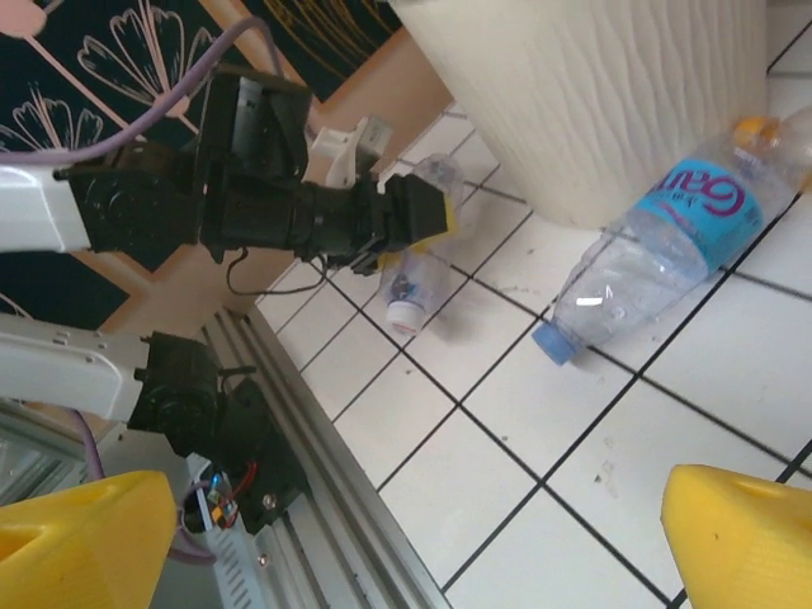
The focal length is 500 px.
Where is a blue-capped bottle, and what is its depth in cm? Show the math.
Position in the image: (717, 199)
Edge pixels: (647, 194), (714, 270)
Size in the image = √((714 - 647)² + (270 - 194)²) = 101 px
Real size ≈ 6.7 cm
Depth = focal length · real size / size in the image = 500 · 6.7 / 101 = 33.2 cm
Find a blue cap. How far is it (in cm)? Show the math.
Position in the image: (548, 336)
Edge pixels: (539, 327), (570, 358)
Size in the image = √((570 - 539)² + (358 - 327)²) = 44 px
Real size ≈ 3.0 cm
Depth = focal length · real size / size in the image = 500 · 3.0 / 44 = 34.1 cm
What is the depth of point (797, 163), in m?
0.334
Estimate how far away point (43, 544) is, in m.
0.065
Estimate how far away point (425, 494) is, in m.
0.383
